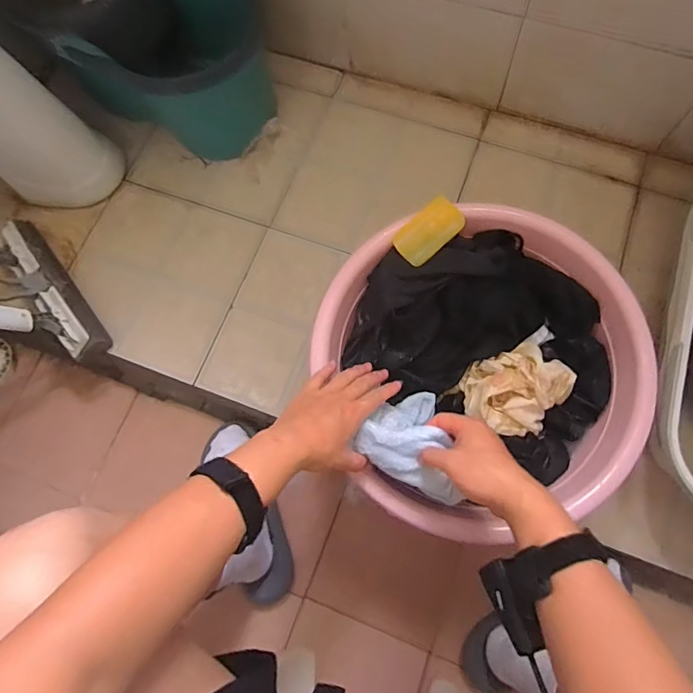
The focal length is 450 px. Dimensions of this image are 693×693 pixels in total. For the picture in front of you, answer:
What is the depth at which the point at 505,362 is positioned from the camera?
1.810 ft

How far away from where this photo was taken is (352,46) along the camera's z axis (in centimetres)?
80.5

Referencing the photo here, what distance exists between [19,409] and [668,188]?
3.904ft

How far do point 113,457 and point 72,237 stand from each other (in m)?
0.385

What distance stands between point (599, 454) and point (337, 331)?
360 millimetres

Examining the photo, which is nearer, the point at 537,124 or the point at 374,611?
the point at 374,611

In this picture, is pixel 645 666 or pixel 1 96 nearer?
pixel 645 666

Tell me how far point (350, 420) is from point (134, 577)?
22.5 centimetres

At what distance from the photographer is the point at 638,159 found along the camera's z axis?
74.4 centimetres

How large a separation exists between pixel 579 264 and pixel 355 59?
58.1 centimetres

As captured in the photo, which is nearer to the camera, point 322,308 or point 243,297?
point 322,308

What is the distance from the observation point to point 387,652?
69.7 centimetres

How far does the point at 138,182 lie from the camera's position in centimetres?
82.2

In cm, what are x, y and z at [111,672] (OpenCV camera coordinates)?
(-13.1, 18.3, 28.1)

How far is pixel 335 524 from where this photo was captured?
0.751m

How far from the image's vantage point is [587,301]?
576 millimetres

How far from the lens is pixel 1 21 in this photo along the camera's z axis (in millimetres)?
733

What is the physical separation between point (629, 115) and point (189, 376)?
2.821 ft

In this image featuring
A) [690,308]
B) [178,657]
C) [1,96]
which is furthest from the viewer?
[1,96]

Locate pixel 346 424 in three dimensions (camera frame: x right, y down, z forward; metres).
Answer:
(0.002, 0.076, 0.461)

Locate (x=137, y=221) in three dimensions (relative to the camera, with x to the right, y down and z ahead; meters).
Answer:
(-0.360, -0.221, 0.806)

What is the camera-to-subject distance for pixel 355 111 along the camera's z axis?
83.3 cm

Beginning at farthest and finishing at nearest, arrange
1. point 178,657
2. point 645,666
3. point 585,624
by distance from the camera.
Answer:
point 178,657 → point 585,624 → point 645,666
